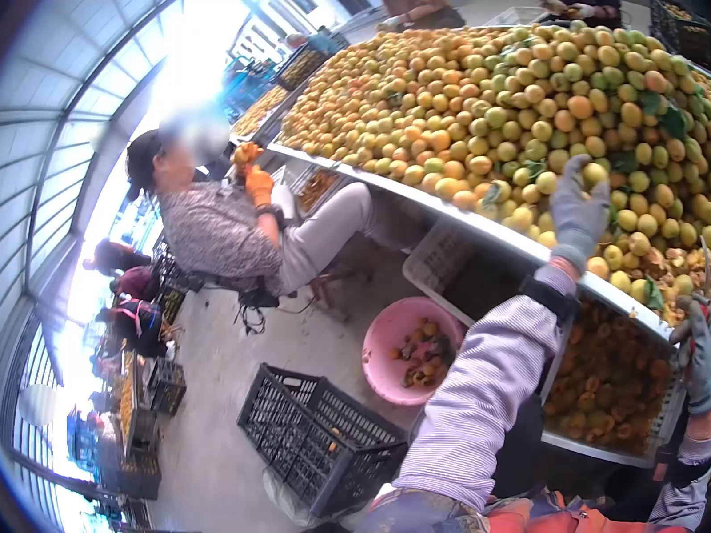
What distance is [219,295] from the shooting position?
1.961 metres

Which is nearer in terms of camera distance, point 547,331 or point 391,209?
point 547,331

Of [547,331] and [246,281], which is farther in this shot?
[246,281]

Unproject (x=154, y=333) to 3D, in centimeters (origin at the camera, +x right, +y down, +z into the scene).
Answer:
(-182.3, 58.9, 191.2)

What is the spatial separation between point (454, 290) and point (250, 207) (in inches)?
29.27

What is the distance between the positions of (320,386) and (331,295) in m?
0.416

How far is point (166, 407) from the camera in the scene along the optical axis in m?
1.635

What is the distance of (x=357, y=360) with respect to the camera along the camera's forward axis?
1020 millimetres

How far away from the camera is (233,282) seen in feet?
2.532

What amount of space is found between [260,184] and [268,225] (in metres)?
0.155

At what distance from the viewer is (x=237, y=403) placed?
1.331 metres

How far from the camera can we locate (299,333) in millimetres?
1291

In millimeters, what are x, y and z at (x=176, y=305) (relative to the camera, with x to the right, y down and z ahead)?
(-1918, 407, 2447)

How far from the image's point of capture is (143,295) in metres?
2.275

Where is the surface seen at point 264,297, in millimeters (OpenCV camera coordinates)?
(-318, 108, 920)

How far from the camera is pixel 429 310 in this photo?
2.923ft

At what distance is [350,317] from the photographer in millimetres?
1134

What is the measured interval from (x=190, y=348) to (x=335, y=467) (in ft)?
6.412

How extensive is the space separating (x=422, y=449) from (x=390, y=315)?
72.6 centimetres

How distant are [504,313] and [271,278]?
712 mm
